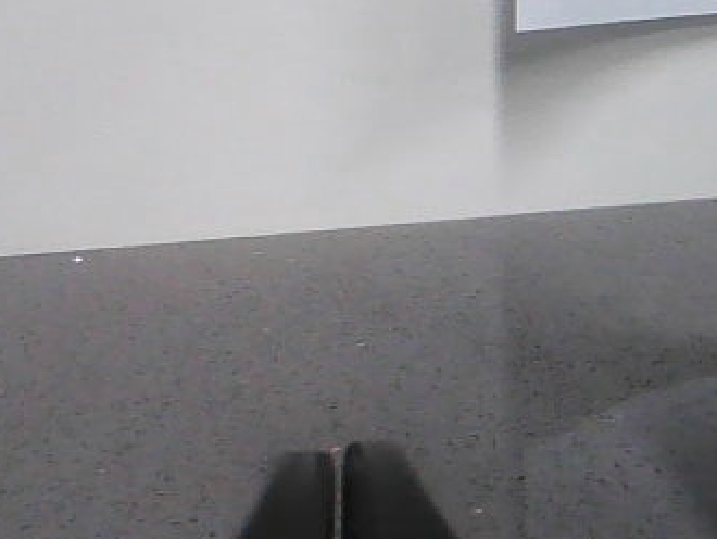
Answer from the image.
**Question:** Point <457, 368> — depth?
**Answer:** Approximately 0.460 metres.

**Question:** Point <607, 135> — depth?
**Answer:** Approximately 0.652 metres.

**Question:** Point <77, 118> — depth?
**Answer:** Approximately 0.630 metres.

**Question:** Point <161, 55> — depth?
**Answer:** Approximately 0.622 metres.

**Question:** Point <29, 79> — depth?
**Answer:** Approximately 0.621 metres.

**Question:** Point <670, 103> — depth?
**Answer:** Approximately 0.648 metres.

